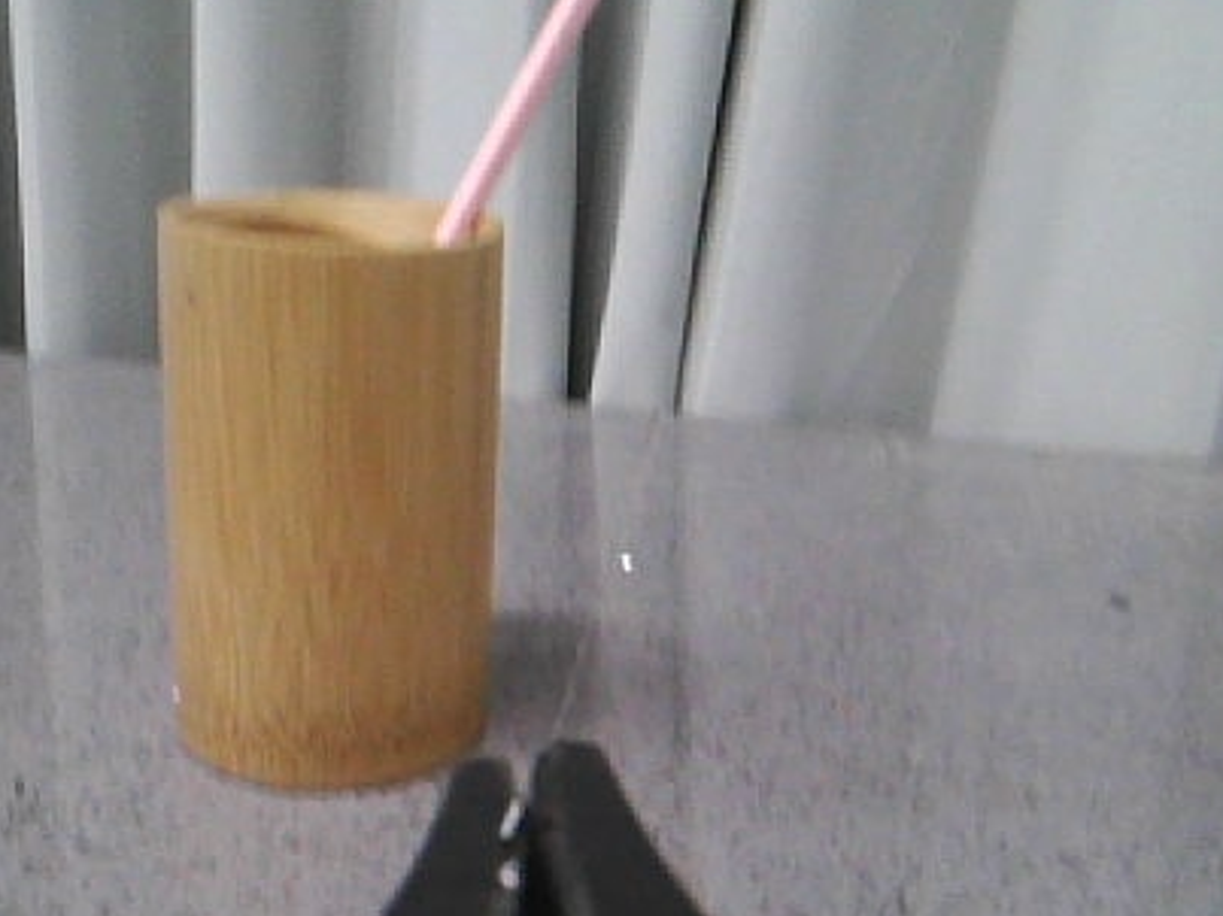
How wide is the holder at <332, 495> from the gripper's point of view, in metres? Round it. ~0.08 m
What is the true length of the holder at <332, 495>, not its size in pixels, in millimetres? ~150 mm
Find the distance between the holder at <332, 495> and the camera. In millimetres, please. ~327 mm
